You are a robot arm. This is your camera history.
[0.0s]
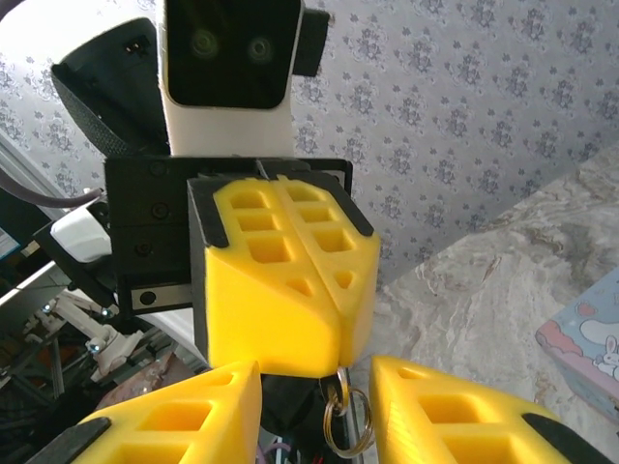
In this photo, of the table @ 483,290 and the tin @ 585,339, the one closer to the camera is the tin.
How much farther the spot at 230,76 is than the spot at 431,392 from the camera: 55 millimeters.
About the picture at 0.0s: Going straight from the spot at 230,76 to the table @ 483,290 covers 506 millimeters.
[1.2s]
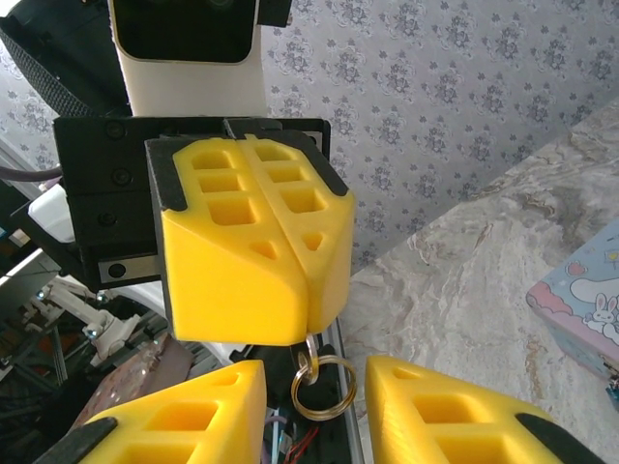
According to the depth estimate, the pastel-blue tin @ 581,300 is 301 millimeters from the camera.
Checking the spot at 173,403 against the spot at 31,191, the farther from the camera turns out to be the spot at 31,191.
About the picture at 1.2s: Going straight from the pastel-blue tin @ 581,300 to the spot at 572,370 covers 83 millimeters.
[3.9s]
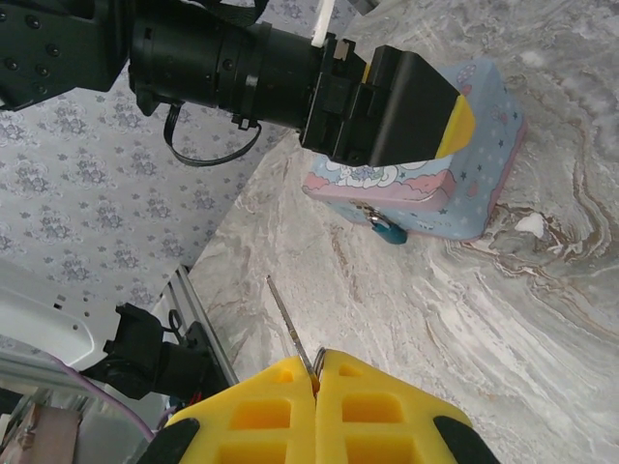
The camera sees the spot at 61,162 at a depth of 626 millimeters.
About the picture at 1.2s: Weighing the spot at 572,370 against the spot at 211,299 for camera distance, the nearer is the spot at 211,299.
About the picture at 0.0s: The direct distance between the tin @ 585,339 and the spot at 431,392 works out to 320 millimeters.
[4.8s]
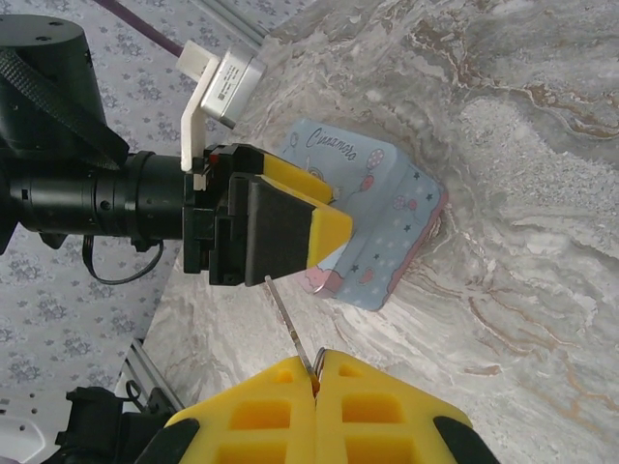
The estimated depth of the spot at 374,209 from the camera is 272 millimeters.
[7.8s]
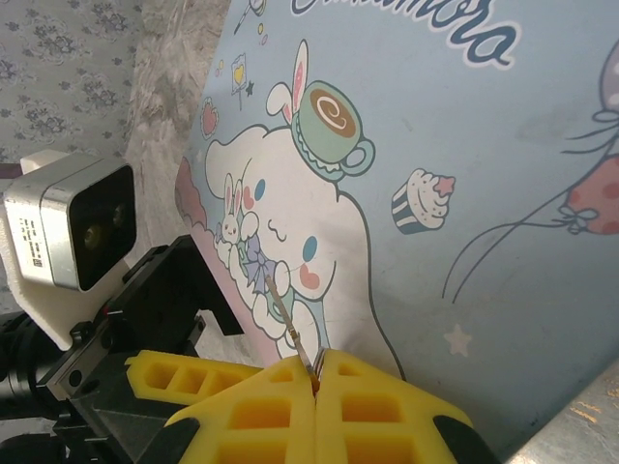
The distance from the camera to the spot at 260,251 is 133 millimeters.
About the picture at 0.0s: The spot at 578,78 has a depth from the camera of 636 millimeters.
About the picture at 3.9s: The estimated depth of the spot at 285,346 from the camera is 419 millimeters.
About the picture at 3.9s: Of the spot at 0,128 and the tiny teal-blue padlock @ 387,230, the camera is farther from the spot at 0,128.
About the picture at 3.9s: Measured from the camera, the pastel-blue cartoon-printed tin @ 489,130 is 287 millimeters away.
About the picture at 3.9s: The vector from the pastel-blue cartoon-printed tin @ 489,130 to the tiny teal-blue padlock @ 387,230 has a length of 119 millimeters.
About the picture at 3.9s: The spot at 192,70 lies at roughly 212 millimeters from the camera.
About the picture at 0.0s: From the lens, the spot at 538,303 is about 459 millimeters away.
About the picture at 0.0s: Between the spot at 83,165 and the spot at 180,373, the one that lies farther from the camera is the spot at 180,373.
